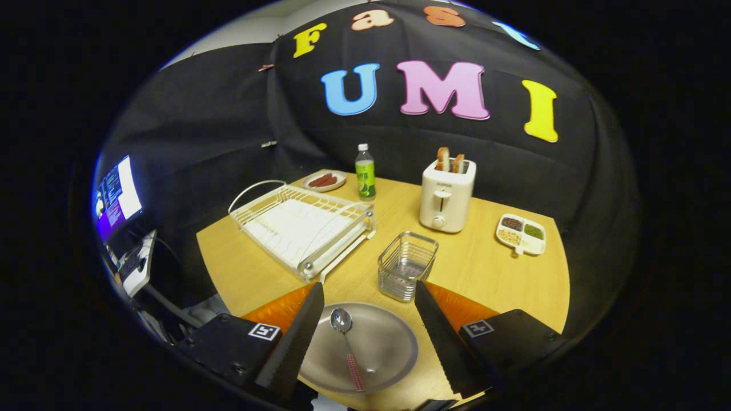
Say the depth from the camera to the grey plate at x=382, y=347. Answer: 21.5 centimeters.
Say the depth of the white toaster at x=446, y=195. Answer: 38.7 centimeters.
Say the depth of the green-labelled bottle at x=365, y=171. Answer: 57.0 centimeters.
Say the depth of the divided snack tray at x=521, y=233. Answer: 38.0 centimeters.
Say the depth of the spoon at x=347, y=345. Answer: 22.0 centimeters.
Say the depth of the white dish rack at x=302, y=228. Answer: 50.8 centimeters.
